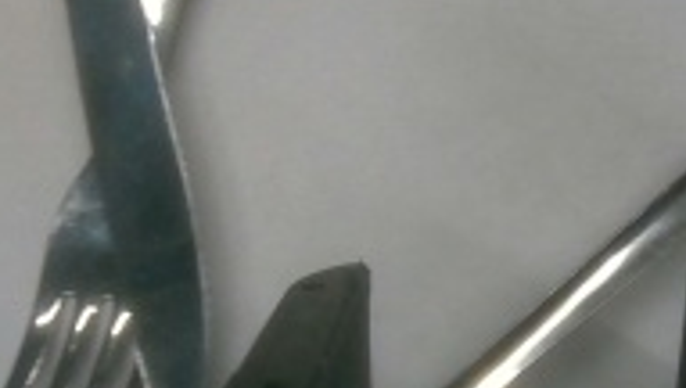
**Question:** Using depth, how far is point (551,152) from the spot at pixel (648,246)?
**Answer:** Just about 0.023 m.

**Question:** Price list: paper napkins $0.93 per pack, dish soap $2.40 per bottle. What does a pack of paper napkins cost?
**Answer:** A pack of paper napkins costs $0.93.

**Question:** what is distance of point (551,152) to the camera
**Answer:** About 0.132 m from the camera.

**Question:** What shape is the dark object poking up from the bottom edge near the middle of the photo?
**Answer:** Tapered, with a slanted left side and a straight right side

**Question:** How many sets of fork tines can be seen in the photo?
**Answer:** One set of fork tines can be seen.

**Question:** How far is the spot at pixel (648,246) from me, looking through this camera?
**Answer:** That's 0.124 m.

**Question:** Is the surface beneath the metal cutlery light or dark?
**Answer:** The surface is light, a pale grey.

